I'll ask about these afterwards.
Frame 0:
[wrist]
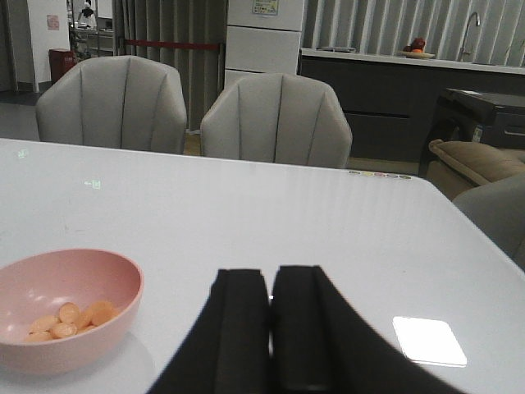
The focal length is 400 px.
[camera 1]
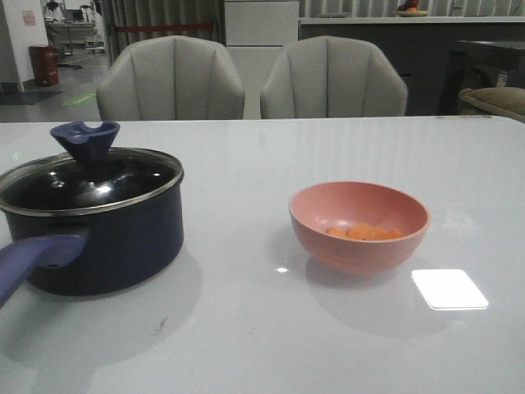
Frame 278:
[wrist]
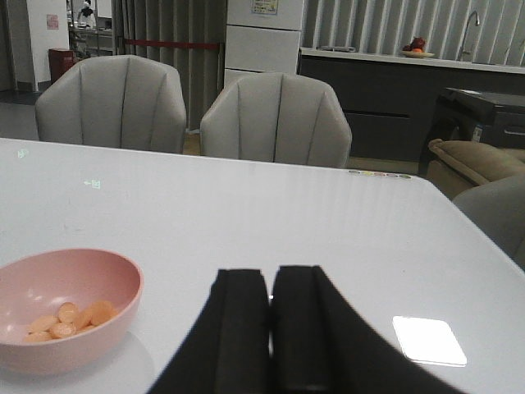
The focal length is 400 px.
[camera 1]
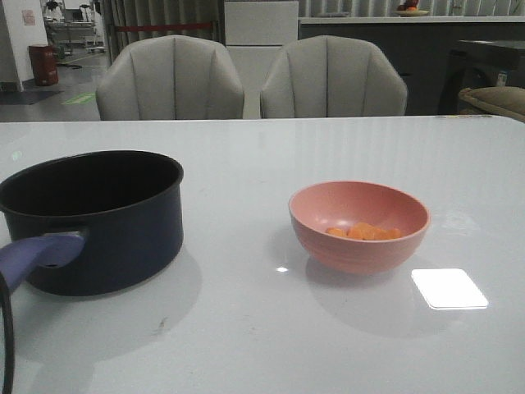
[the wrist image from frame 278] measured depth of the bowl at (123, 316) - 311 millimetres
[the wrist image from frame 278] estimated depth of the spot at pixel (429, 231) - 641 millimetres
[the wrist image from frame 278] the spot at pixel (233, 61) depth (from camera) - 2771 millimetres
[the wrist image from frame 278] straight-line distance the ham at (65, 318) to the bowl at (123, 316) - 92 millimetres
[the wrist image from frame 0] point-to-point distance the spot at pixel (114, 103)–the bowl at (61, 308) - 1059 millimetres
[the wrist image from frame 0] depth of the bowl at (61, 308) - 372 millimetres
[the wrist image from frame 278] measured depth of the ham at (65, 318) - 367 millimetres
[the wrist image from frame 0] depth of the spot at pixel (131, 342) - 366 millimetres
